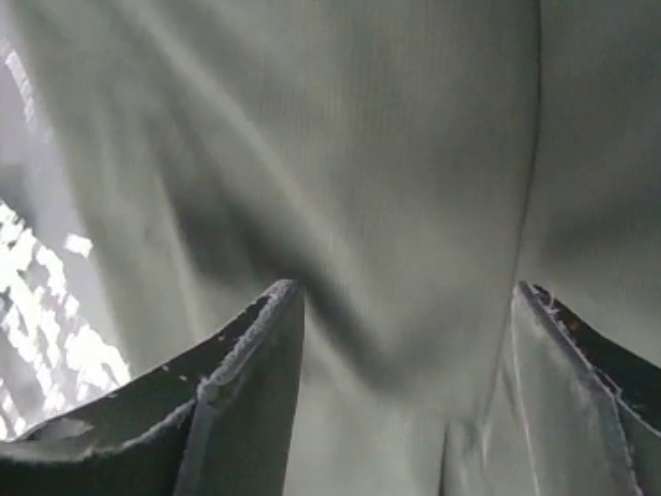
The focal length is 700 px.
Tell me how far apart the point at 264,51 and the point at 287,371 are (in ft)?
0.280

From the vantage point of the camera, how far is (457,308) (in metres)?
0.182

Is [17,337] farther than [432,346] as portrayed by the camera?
Yes

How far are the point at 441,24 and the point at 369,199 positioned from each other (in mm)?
50

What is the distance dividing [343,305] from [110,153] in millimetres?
91

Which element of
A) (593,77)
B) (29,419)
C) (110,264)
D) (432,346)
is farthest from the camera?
(29,419)

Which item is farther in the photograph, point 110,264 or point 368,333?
point 110,264

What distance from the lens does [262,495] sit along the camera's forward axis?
0.114 meters

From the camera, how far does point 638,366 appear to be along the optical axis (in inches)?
3.72

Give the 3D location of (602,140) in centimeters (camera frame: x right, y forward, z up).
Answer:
(5.7, 14.1, 2.2)

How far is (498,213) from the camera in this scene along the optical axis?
16.2 centimetres

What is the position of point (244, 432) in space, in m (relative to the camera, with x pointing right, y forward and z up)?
(-0.012, 0.102, -0.026)

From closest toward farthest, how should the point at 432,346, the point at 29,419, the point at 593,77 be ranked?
the point at 593,77 < the point at 432,346 < the point at 29,419

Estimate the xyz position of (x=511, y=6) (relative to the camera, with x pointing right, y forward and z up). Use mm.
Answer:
(37, 138, 50)

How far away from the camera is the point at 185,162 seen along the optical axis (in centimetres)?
21.2

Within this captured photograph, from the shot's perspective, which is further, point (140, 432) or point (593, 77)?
point (593, 77)

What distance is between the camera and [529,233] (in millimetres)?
161

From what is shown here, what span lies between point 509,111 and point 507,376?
0.073 m

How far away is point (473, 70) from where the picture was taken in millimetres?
149

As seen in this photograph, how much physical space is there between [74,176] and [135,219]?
27 millimetres

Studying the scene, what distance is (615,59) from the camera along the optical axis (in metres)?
0.132

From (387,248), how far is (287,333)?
2.29 inches

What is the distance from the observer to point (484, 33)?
144 mm
